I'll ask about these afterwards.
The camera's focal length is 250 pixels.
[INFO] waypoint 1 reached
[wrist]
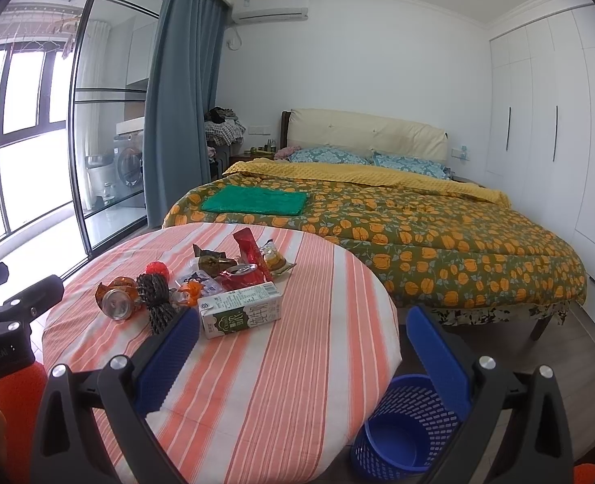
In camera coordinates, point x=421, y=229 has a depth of 73.3 cm.
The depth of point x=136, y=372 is 6.1 cm.
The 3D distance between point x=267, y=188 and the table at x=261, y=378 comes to 92.9 cm.
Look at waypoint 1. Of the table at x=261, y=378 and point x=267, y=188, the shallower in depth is the table at x=261, y=378.
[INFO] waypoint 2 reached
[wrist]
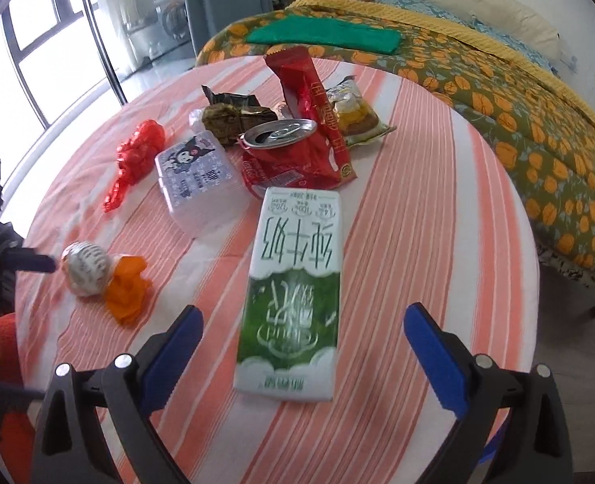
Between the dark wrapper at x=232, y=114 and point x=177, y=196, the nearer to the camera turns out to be point x=177, y=196.
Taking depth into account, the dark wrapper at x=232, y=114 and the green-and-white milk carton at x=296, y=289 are 17.3 cm apart.
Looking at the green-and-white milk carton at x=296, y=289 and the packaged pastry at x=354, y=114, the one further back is the packaged pastry.
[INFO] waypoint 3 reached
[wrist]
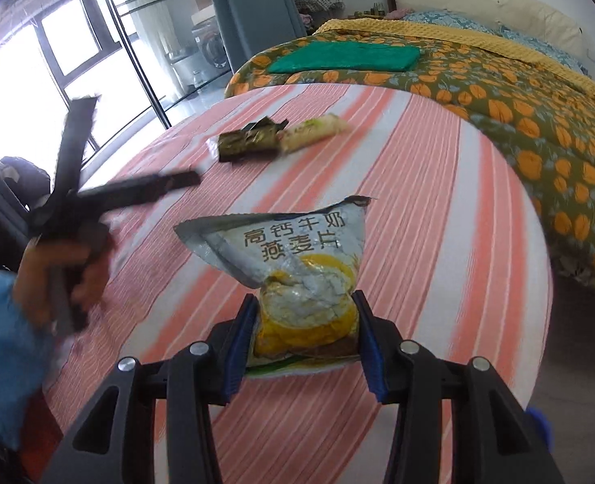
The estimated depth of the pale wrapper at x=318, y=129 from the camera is 27.5 cm.
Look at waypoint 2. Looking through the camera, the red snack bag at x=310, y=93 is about 16.1 cm away.
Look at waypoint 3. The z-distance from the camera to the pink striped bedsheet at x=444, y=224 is 17.9 cm.
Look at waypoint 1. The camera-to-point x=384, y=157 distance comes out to 221.9 cm.
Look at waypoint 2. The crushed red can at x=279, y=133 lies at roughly 16.5 cm from the camera.
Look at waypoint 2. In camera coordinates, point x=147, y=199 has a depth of 21.1 cm.
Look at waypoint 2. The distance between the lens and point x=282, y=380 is 10.0 cm.
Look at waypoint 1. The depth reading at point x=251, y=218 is 76.2 cm.
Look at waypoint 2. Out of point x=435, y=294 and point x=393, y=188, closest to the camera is point x=435, y=294.
